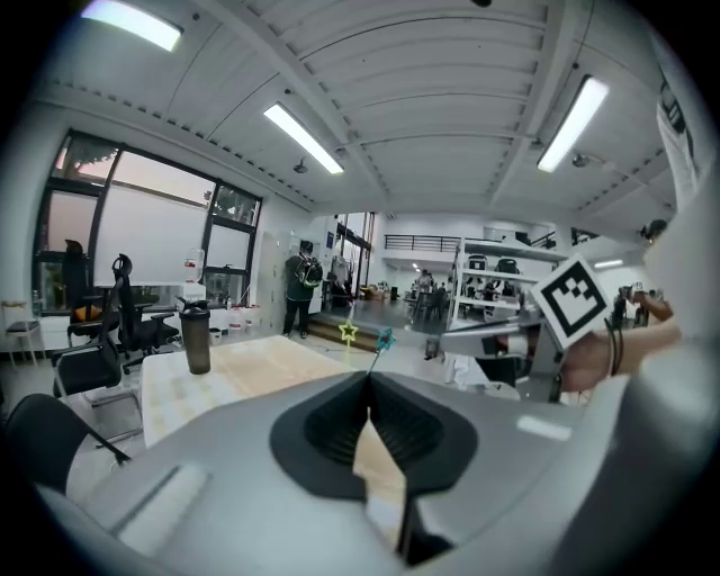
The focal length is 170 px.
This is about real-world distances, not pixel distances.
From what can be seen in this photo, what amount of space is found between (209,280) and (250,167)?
200.3cm

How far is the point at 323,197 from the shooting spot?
3.420m

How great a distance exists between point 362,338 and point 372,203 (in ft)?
8.556

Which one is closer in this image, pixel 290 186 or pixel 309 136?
pixel 309 136

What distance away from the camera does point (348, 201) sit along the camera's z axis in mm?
3413

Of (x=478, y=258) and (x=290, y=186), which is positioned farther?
(x=290, y=186)

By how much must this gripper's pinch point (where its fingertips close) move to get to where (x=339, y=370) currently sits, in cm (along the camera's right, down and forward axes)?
(-9.8, 23.5, 44.1)

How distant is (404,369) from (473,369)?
1.206 meters

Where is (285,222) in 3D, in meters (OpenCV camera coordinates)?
(-1.646, -1.350, 3.187)

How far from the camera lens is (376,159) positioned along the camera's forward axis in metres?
2.092

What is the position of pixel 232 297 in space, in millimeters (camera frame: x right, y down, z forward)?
(-2465, 186, 2686)

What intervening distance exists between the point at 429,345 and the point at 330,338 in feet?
5.532

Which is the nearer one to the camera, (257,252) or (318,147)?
(318,147)

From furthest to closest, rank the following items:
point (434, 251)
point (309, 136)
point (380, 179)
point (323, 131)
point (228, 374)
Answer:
point (434, 251) → point (380, 179) → point (323, 131) → point (309, 136) → point (228, 374)

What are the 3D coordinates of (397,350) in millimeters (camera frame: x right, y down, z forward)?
(543, 1054, 2718)

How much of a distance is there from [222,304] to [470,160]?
451.3 cm

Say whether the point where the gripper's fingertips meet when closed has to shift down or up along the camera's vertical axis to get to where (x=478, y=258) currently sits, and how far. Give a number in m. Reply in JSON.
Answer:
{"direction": "up", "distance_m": 0.492}

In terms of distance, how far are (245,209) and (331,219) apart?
2.329 m

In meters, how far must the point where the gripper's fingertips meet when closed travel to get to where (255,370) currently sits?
0.543

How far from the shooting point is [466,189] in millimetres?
2456

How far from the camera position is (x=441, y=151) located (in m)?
1.727

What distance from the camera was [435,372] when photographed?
2.052 m

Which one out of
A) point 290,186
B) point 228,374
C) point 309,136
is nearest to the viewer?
point 228,374

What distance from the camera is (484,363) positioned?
191 millimetres

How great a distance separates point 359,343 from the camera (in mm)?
2657

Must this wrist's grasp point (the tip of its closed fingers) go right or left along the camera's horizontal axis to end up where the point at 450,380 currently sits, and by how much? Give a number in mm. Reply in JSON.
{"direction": "right", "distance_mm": 1045}

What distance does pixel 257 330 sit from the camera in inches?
104.55
